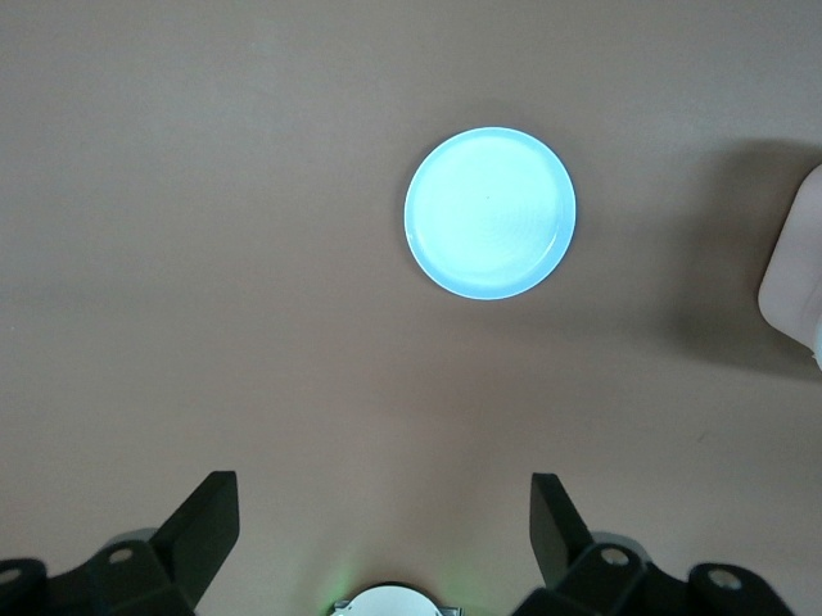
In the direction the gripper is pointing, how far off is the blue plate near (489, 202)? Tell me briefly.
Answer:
398 millimetres from the fingertips.
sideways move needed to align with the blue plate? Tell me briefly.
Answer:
92 millimetres to the right or so.
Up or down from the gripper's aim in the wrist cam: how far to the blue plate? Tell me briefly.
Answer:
150 millimetres up in the wrist view.
